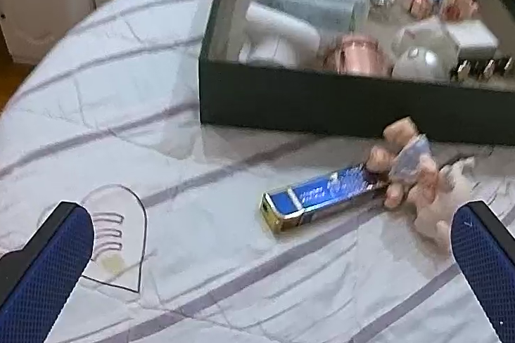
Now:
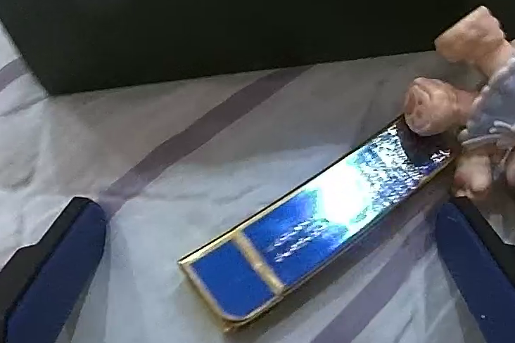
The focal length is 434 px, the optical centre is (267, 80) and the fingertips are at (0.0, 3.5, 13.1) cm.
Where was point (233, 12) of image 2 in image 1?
[301, 104]
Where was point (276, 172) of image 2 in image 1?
[306, 174]
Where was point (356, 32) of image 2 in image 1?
[353, 124]
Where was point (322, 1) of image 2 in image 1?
[340, 107]
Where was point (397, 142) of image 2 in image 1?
[361, 172]
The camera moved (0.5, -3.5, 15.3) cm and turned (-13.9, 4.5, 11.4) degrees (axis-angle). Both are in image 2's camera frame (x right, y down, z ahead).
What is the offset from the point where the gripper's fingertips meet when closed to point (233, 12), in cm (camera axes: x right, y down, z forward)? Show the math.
In image 1: (301, 104)
Lens distortion: too large to triangulate
Estimated depth: about 11.3 cm
Right of the camera = (x - centre x) * depth / focal length = (233 - 267) * 11.3 / 434 = -0.9 cm
Down from the camera = (y - centre y) * depth / focal length = (12 - 80) * 11.3 / 434 = -1.8 cm
Offset = (right, down, depth) - fingertips = (-0.9, -1.8, 11.3) - (0.0, 3.5, 13.1) = (-0.9, -5.3, -1.8) cm
Between the fingers? no
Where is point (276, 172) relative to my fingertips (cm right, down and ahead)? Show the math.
In image 1: (306, 174)
Lens distortion: small
With the camera's turn undone = (306, 174) rotated by (13.9, -4.5, -11.4) degrees = (278, 62)
Parallax in y = 62 - 172 = -110 px
Pixels from centre = 62 - 80 = -18 px
Depth = (focal length * move down - pixels from centre * move ahead) / parallax = (434 * (-3.5) - (-18) * 15.3) / (-110) = (-1519 - (-275.4)) / (-110) = -1243.6 / (-110) = 11.3 cm
Right of the camera = (x - centre x) * depth / focal length = (276 - 267) * 11.3 / 434 = 0.2 cm
Down from the camera = (y - centre y) * depth / focal length = (172 - 80) * 11.3 / 434 = 2.4 cm
Offset = (right, down, depth) - fingertips = (0.2, 2.4, 11.3) - (0.0, 3.5, 13.1) = (0.2, -1.1, -1.8) cm
Between the fingers? maybe
